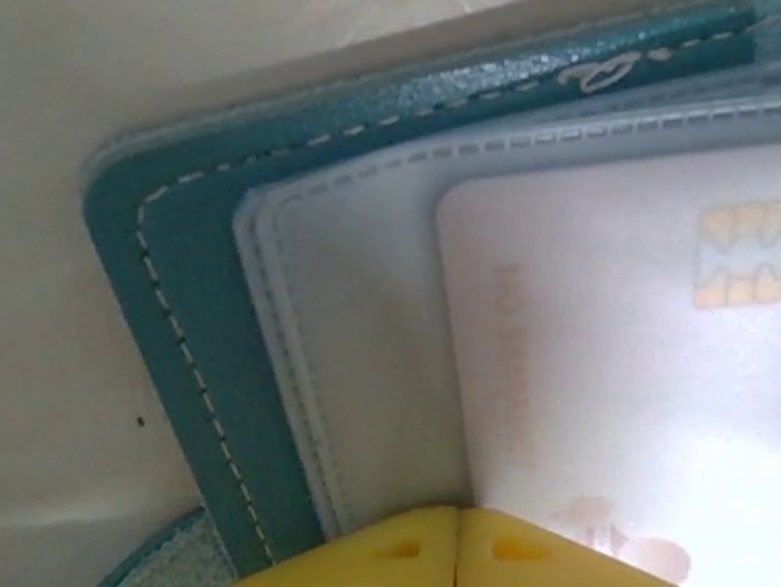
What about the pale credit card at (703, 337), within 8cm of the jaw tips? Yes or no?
Yes
